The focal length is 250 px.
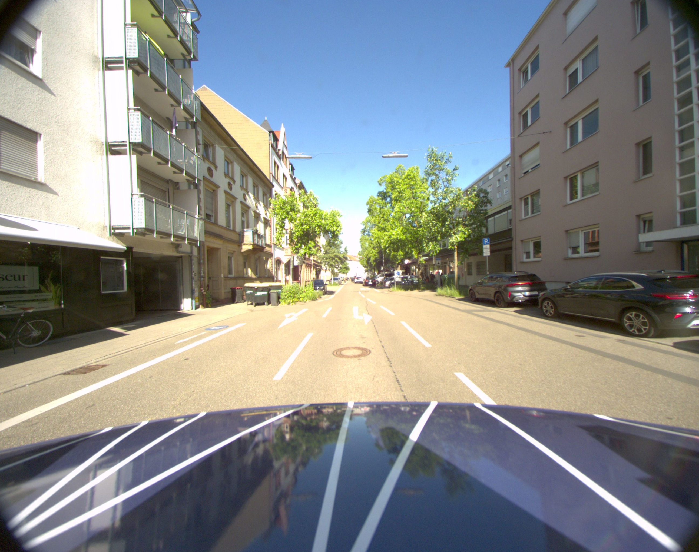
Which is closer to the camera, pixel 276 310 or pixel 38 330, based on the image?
pixel 38 330

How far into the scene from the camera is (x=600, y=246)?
10.8 m

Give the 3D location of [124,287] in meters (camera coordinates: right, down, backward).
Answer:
(-8.07, 0.41, -8.90)

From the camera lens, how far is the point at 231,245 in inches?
655

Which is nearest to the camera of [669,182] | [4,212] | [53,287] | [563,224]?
[4,212]

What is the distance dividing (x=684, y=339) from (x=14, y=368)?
48.8 ft

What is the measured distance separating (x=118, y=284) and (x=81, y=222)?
2.31 m

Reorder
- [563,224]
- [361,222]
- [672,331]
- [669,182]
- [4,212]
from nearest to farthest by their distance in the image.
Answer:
[672,331] < [4,212] < [669,182] < [563,224] < [361,222]

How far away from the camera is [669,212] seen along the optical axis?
844 centimetres

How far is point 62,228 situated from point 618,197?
19487 mm

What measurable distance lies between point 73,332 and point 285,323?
598 centimetres

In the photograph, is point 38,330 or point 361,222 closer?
point 38,330

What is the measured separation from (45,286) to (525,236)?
21920 millimetres

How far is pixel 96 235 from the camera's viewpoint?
8.03 m

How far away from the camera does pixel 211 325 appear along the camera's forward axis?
9.74 meters

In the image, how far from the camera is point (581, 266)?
11754 mm

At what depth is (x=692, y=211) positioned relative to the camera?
7902mm

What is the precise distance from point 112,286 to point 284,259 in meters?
21.0

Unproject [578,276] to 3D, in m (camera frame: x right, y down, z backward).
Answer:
(11.17, 0.05, -11.93)

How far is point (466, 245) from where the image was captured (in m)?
18.7

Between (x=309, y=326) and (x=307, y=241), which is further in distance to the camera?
(x=307, y=241)

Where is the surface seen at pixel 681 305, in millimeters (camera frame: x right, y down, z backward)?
(6868, 621, -5039)

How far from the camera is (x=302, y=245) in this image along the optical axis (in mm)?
17355
